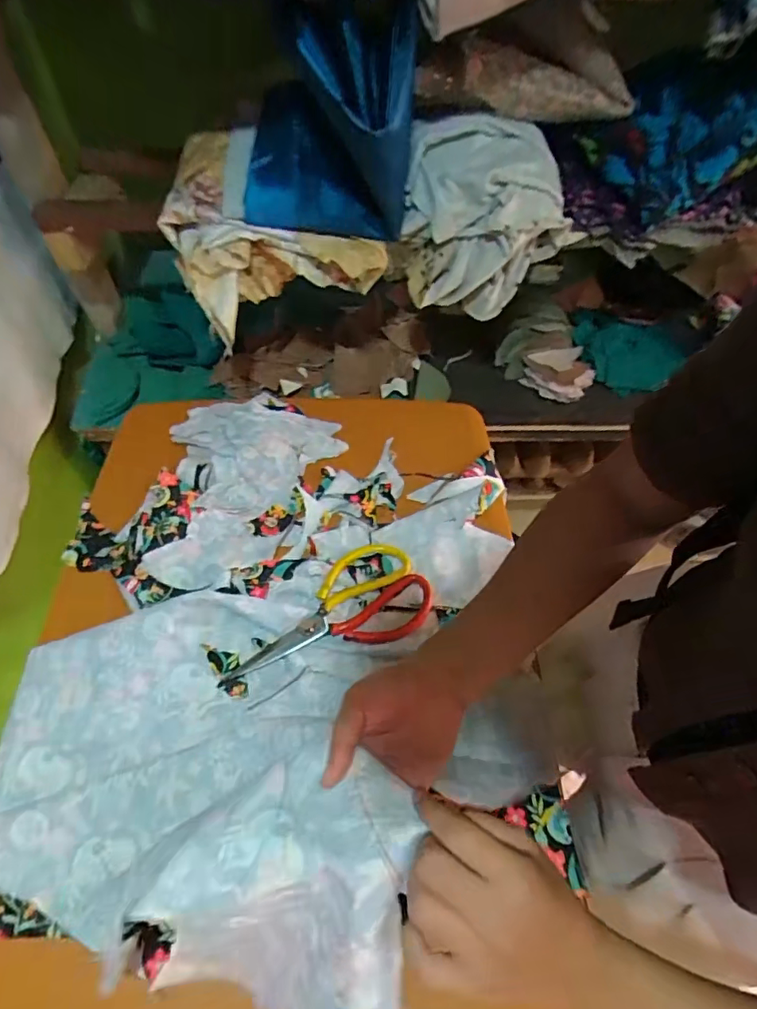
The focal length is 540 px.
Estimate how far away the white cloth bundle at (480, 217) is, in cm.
64.1
